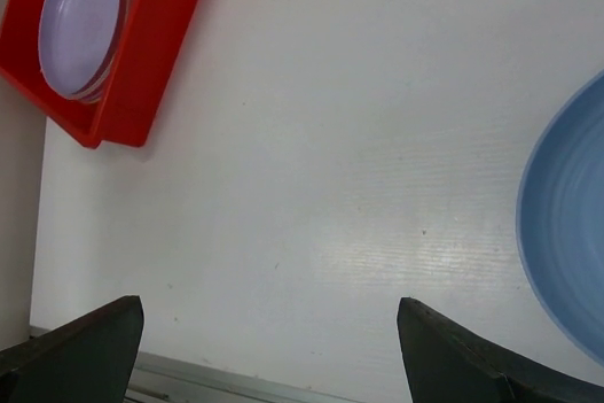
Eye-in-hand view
Question: The blue plate located at (579, 203): left or right of the hand?
Answer: right

Question: What is the remaining forward travel for the fingers to reach the blue plate located at (579, 203)?
Answer: 4.6 in

